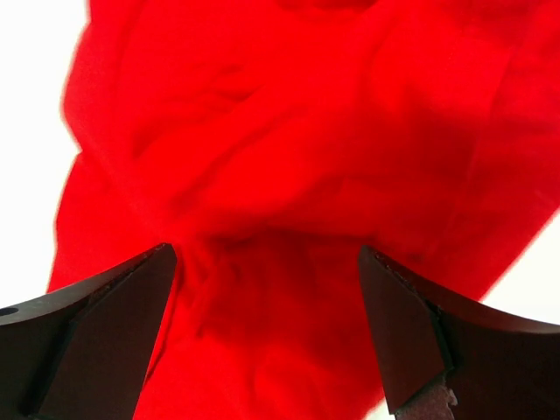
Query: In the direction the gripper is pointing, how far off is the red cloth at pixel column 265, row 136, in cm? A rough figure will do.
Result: 5
